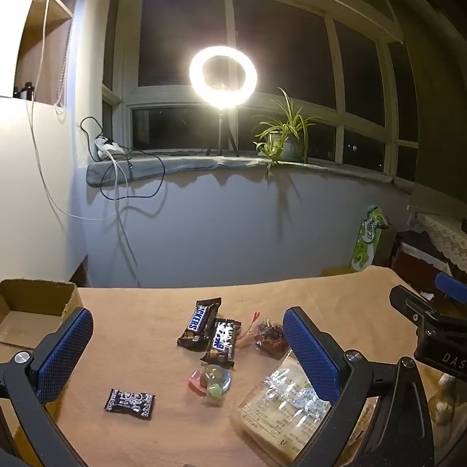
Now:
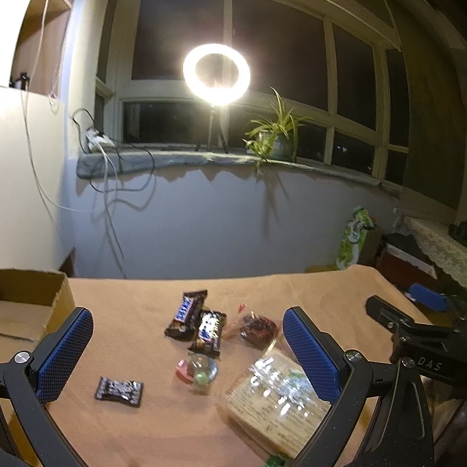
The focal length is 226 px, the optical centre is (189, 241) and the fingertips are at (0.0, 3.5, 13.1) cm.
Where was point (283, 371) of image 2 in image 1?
[299, 382]
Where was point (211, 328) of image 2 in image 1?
[225, 338]
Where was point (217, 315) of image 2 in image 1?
[231, 324]
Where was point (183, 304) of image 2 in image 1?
[196, 313]
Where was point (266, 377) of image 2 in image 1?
[281, 389]
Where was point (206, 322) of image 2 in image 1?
[220, 331]
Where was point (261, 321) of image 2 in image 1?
[277, 329]
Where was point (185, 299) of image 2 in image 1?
[198, 308]
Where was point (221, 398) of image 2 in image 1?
[234, 411]
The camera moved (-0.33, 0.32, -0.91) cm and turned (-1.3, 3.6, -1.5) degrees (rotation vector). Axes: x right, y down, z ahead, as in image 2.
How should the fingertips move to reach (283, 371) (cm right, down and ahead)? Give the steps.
Same point in image 1: (299, 382)
Lens distortion: too large to triangulate
Depth ≈ 16.3 cm
Right of the camera ≈ 8.3 cm
Down from the camera ≈ 11.5 cm
From the fingertips = (right, down, depth) - fingertips = (8.3, 11.5, 16.3) - (0.0, 3.5, 13.1) = (8.3, 8.0, 3.2) cm
Between the fingers? no
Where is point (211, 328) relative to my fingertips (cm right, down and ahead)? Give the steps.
Same point in image 1: (225, 338)
Lens distortion: small
Corrected for the turn = (225, 338) rotated by (1.3, -3.6, 1.5) degrees = (208, 332)
Disparity in y = 332 - 328 = 4 px, too small to triangulate
Depth ≈ 26.7 cm
Right of the camera ≈ 2.8 cm
Down from the camera ≈ 10.9 cm
From the fingertips = (right, down, depth) - fingertips = (2.8, 10.9, 26.7) - (0.0, 3.5, 13.1) = (2.8, 7.4, 13.6) cm
Between the fingers? no
